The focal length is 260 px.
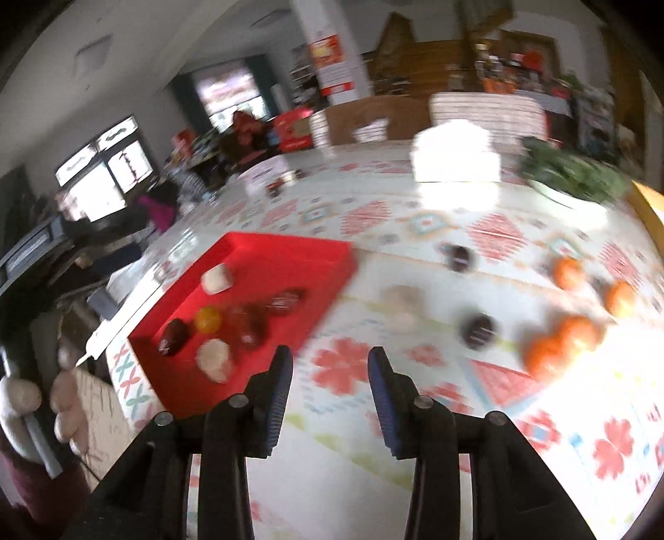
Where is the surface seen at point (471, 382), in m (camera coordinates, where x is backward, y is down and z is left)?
(-0.152, 0.068, -0.102)

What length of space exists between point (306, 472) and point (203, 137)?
439.7 centimetres

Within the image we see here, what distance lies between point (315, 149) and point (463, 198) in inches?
24.85

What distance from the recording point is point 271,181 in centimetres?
64.8

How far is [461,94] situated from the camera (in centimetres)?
58.2

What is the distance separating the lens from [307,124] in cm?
237.7

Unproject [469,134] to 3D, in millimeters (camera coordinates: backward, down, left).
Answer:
(-320, -253, -235)

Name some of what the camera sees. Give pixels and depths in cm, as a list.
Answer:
- red tray [291, 254]: 32.0 cm
- small yellow fruit [208, 319]: 25.0 cm

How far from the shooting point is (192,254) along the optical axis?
464 mm

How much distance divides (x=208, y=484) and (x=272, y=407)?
1.41 inches

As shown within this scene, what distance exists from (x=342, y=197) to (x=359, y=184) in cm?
5.5

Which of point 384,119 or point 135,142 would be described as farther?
point 135,142

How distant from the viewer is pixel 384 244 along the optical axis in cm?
29.1

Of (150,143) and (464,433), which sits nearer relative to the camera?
(464,433)

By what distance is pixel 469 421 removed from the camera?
0.220 ft

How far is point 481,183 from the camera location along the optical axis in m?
0.335

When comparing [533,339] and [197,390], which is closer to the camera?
[533,339]

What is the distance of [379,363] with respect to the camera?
0.100 metres
